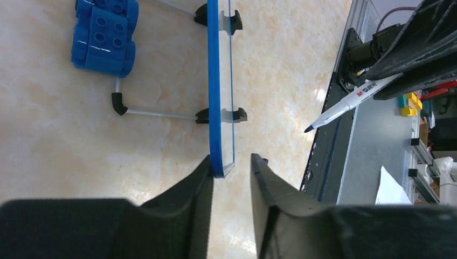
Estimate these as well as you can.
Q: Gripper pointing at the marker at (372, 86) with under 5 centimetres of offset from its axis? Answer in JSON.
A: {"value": false}
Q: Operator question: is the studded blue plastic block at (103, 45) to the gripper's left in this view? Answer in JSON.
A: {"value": true}
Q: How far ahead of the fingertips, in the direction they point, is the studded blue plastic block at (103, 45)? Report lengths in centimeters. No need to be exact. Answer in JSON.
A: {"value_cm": 12}
